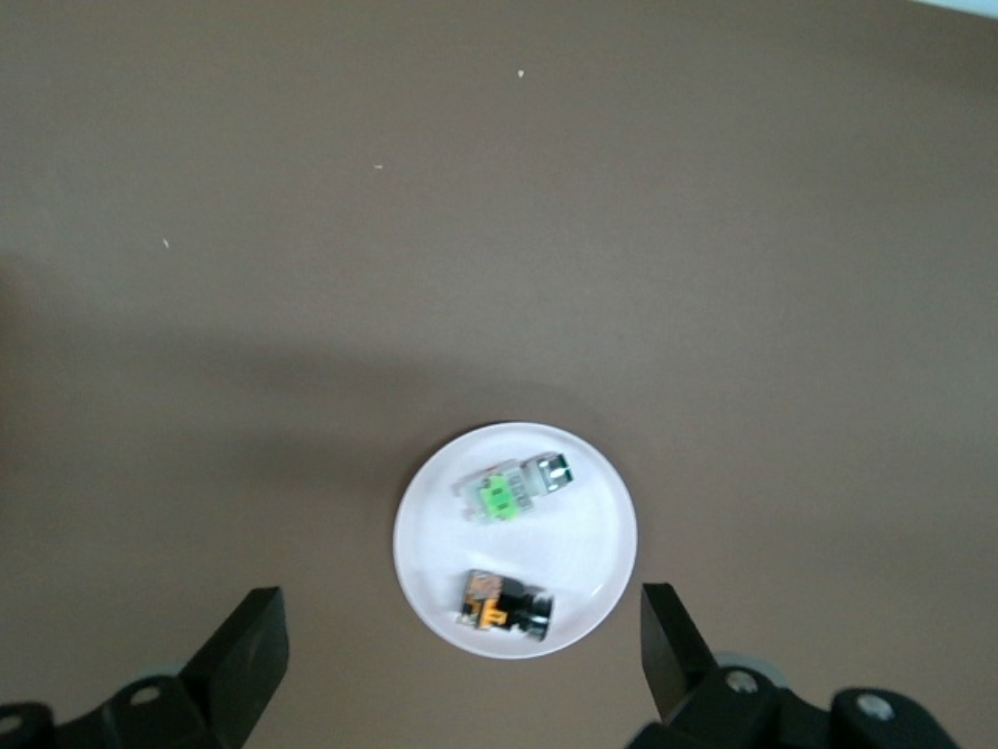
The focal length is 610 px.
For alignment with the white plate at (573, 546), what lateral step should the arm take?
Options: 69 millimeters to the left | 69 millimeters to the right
69 millimeters to the right

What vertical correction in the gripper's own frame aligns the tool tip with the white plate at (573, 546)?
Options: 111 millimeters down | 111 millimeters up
111 millimeters down

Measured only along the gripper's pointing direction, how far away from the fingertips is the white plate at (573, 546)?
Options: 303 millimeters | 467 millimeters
303 millimeters

